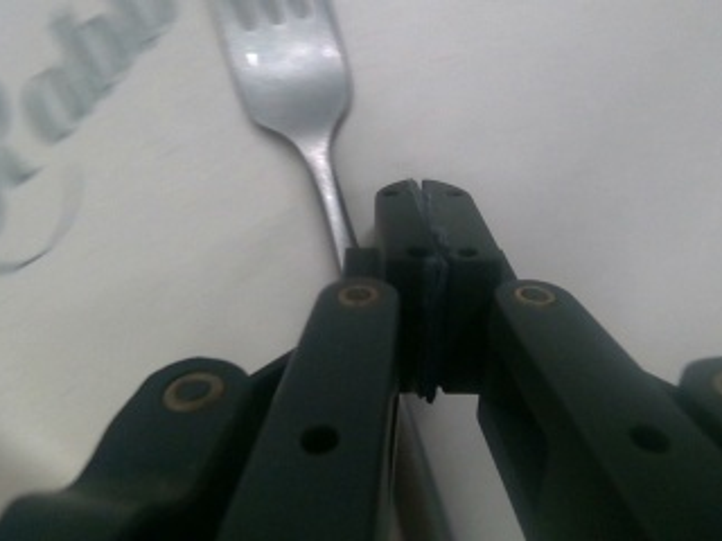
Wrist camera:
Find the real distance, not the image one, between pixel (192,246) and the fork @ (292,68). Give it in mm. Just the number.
43
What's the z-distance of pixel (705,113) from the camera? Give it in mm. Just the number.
115
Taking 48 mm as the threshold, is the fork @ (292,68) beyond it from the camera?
Yes.
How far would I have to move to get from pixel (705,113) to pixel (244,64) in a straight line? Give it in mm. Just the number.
109
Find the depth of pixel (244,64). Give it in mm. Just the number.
104
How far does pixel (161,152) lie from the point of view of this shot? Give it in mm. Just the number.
104
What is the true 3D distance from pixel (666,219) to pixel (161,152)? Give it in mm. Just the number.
117
